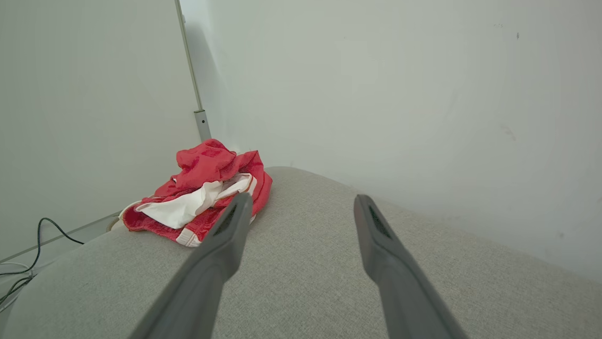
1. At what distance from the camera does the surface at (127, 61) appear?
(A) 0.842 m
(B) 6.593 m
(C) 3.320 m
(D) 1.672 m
A
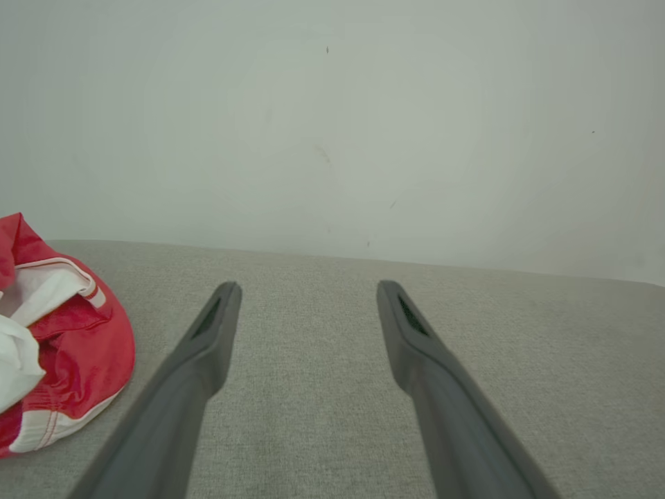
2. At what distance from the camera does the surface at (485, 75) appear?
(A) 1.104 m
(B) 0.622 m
B
